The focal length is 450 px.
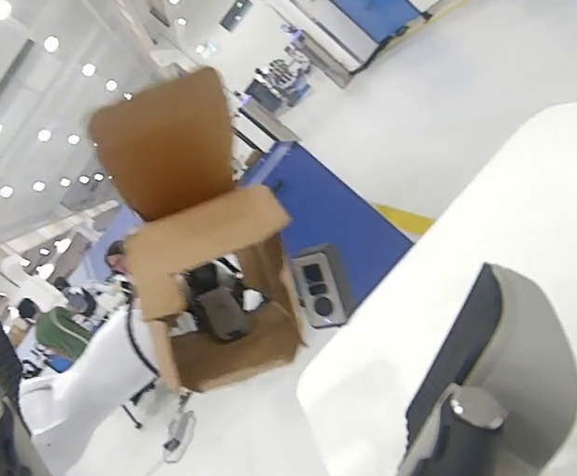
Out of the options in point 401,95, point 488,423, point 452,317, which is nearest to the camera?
point 488,423

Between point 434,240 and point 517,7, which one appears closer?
point 434,240

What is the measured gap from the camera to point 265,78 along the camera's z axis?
654.1 centimetres

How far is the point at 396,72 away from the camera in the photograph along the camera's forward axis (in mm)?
5287

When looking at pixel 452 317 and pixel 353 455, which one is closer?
pixel 353 455

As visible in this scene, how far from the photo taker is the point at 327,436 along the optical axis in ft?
1.93

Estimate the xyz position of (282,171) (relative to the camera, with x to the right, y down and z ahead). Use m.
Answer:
(-0.004, -0.212, 1.579)

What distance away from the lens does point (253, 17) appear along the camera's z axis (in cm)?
642.6

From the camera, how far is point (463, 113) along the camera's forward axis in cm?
308.3

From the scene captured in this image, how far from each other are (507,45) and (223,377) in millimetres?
3573

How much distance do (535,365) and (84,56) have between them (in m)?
7.16

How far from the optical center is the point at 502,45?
3.33m

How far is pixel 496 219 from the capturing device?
2.231 ft

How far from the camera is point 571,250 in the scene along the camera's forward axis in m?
0.53

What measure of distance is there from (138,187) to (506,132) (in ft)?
8.34

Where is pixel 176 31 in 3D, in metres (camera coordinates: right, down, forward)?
(-1.461, -2.803, 6.190)

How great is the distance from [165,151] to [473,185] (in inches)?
26.09
